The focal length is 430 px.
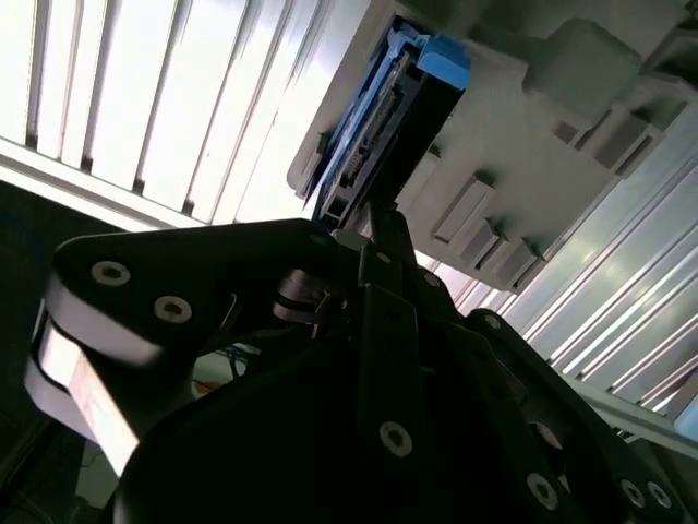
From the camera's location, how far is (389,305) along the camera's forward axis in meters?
0.099

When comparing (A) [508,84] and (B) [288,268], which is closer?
(B) [288,268]

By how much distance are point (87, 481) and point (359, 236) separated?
2273 millimetres

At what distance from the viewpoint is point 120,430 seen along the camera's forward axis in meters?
0.067

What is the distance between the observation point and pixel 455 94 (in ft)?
0.463

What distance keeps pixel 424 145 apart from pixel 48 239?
4.932 ft

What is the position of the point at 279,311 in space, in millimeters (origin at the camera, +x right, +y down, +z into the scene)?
(-17, 13, 109)

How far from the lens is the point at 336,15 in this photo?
26.6 cm

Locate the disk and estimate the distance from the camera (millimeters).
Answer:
[382,121], 148 millimeters

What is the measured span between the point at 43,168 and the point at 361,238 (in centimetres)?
30.7

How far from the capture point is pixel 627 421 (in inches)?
17.84

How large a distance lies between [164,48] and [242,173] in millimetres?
95

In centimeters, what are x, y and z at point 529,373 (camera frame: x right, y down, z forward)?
(4.6, 2.9, 10.8)

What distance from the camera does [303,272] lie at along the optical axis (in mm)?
108

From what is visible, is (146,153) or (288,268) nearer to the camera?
(288,268)

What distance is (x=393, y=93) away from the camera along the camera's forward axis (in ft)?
0.471

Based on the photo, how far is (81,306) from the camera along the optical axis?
2.76 inches

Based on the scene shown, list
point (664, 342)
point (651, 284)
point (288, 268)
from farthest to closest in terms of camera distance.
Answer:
point (664, 342)
point (651, 284)
point (288, 268)
